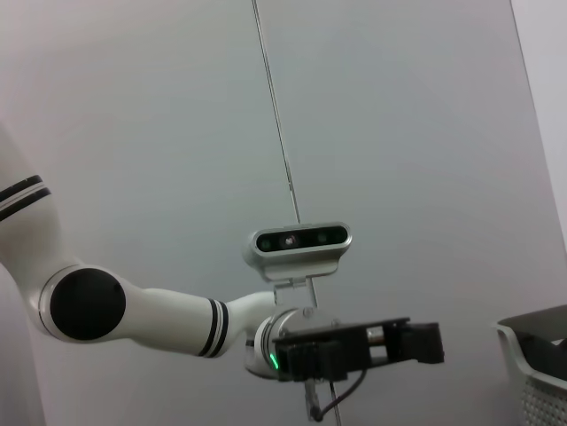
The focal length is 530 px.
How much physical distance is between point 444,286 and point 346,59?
1.204ft

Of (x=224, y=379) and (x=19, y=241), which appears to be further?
(x=224, y=379)

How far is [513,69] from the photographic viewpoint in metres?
0.845

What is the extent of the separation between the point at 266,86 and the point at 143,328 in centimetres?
41.7

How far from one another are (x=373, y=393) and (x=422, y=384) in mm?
73

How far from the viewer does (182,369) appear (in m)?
0.742

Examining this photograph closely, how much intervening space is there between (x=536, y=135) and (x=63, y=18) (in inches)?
28.27

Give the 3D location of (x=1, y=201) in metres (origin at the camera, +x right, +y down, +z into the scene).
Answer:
(-0.241, -0.011, 0.453)

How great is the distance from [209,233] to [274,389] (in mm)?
236

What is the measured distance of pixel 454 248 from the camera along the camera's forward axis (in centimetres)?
80.4

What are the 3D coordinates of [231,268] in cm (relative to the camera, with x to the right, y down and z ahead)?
(-8.1, 7.6, 75.0)

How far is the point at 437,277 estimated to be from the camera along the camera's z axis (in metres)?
0.797

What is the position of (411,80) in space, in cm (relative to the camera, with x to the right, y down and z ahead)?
(18.4, -20.3, 81.5)

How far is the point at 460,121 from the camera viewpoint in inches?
32.34

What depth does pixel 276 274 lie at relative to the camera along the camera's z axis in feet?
1.809

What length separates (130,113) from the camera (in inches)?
29.43

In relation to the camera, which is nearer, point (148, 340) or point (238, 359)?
point (148, 340)

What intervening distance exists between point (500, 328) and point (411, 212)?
0.875 ft

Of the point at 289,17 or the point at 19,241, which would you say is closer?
the point at 19,241

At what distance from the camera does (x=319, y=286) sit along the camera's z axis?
0.771 m

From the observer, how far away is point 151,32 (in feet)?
2.505
